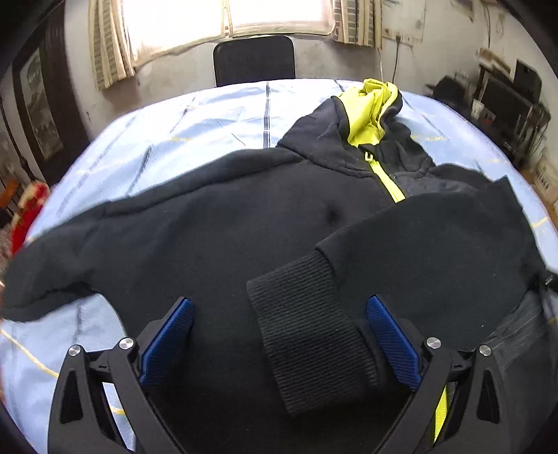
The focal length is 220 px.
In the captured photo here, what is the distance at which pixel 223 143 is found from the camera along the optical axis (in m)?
0.240

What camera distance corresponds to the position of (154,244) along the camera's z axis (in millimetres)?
132

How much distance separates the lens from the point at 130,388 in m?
0.042

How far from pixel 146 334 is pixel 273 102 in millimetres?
378

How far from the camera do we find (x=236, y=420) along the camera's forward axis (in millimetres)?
77

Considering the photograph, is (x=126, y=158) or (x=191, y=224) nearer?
(x=191, y=224)

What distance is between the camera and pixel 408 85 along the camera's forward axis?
0.927m

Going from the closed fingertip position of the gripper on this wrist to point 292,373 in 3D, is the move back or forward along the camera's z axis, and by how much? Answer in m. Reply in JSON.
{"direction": "back", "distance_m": 0.042}

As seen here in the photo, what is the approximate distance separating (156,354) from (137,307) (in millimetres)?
55

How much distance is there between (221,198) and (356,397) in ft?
0.513

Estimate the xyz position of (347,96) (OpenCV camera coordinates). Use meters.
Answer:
(0.104, -0.219, 0.270)

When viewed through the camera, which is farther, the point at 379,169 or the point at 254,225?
the point at 379,169

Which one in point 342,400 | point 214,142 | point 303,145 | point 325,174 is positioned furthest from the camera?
point 214,142

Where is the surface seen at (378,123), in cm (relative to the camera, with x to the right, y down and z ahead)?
(11.4, -13.2, 20.5)

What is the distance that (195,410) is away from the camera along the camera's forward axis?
3.09 inches

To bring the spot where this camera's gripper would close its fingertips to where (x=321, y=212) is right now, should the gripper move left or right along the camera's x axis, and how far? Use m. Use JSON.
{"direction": "right", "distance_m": 0.029}

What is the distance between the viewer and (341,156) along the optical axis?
18.2 centimetres

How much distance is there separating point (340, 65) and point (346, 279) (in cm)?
130.7

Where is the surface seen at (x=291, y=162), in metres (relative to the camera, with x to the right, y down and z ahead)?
(0.010, -0.068, 0.184)

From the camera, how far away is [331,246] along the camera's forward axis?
11.9 centimetres

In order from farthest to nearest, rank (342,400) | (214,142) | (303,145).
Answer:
(214,142) > (303,145) > (342,400)

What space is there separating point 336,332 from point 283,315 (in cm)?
2.8

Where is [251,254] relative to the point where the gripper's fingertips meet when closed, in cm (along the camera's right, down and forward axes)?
(-1.7, -2.5, 0.0)

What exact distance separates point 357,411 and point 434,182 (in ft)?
0.683

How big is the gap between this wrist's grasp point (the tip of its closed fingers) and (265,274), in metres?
0.019

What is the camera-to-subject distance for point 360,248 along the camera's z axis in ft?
0.389

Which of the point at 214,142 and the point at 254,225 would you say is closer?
the point at 254,225
